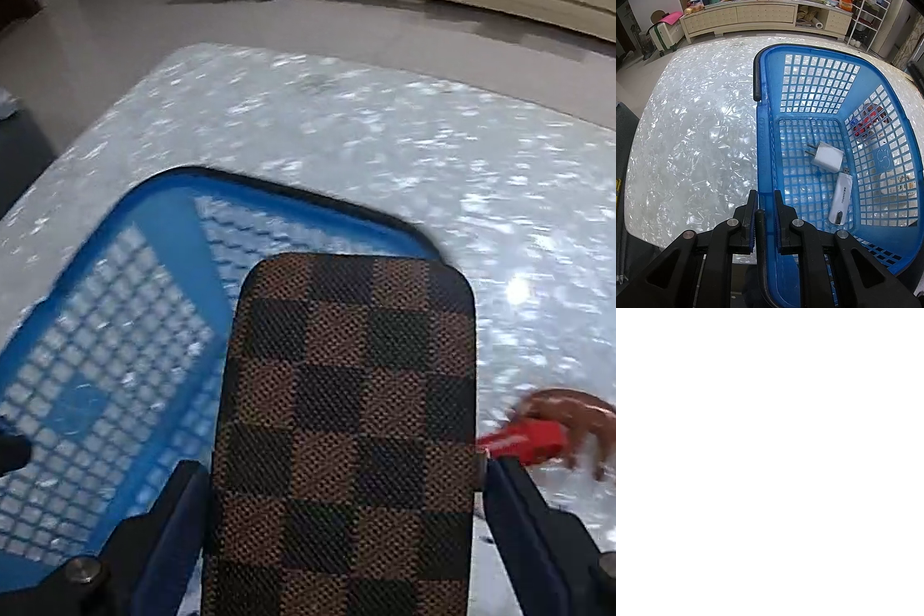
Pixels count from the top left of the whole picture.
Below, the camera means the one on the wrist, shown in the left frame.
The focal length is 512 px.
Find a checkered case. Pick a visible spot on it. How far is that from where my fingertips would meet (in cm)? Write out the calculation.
Where the fingertips would meet: at (353, 478), depth: about 12.9 cm
Checkered case: at (347, 467), depth: about 11.5 cm
Forward = object depth - fingertip depth = 11.5 - 12.9 = -1.4 cm
Right of the fingertips: about -0.2 cm
Down from the fingertips: about -0.7 cm
Total distance = sqrt(forward^2 + right^2 + down^2) = sqrt((-1.4)^2 + (-0.2)^2 + (-0.7)^2) = 1.6 cm
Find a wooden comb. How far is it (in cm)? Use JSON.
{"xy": [596, 427], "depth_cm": 26.8}
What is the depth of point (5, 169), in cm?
66.0
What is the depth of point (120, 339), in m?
0.259
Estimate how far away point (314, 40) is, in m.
1.364
